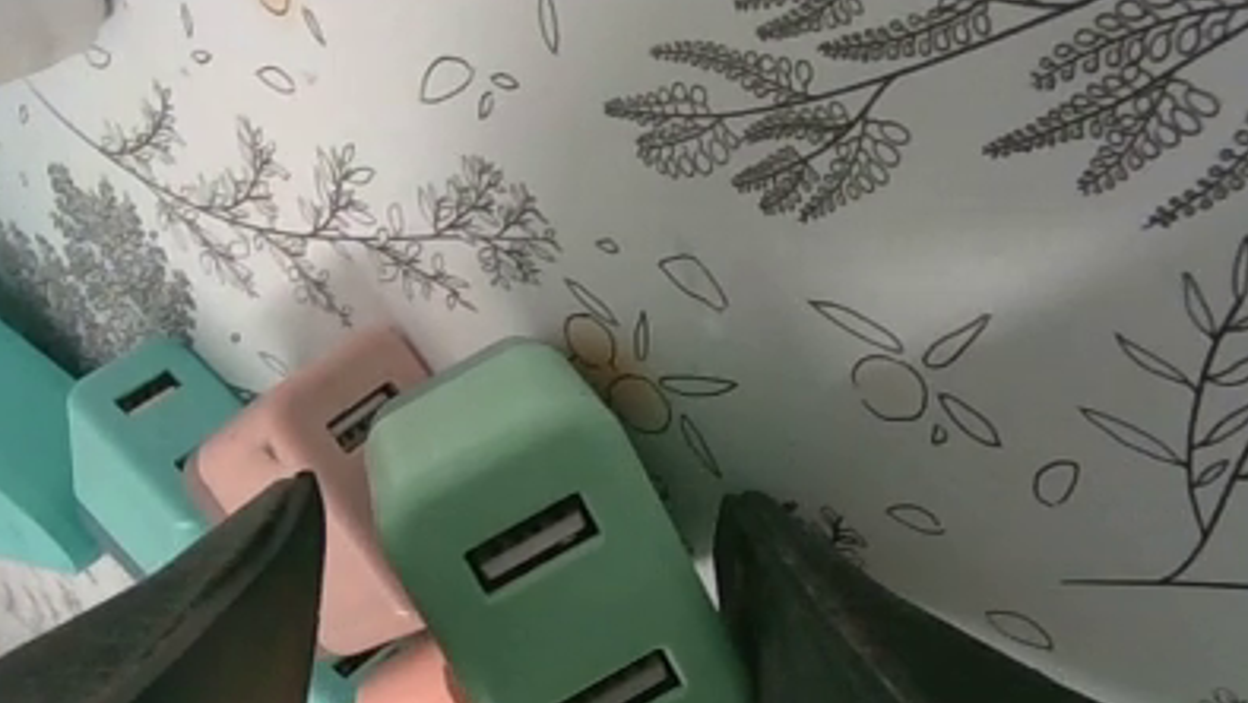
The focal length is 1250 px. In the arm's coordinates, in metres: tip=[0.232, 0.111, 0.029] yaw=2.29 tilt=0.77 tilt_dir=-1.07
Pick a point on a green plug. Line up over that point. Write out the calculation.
Green plug: at (549, 609)
Spot straight below the gripper: (619, 436)
Gap right in the picture ≈ 0.015 m (measured parallel to the ground, though from here the point appears left of the landing spot)
Gap up in the picture ≈ 0.005 m (measured parallel to the ground, though from here the point appears below the landing spot)
Picture right, in the arm's axes = (cos(yaw), sin(yaw)) = (cos(2.29), sin(2.29)) = (-0.659, 0.752)
Picture up, in the arm's axes = (-sin(yaw), cos(yaw)) = (-0.752, -0.659)
Move = gap right * picture right + gap up * picture up = 0.015 * (-0.659, 0.752) + 0.005 * (-0.752, -0.659) = (-0.014, 0.008) m
New position = tip + move = (0.232, 0.111) + (-0.014, 0.008) = (0.218, 0.119) m
Distance to move = sqrt((-0.014)^2 + 0.008^2) = 0.016 m
Lined up before moving (within 0.02 m)? 0.016 < 0.02, so yes
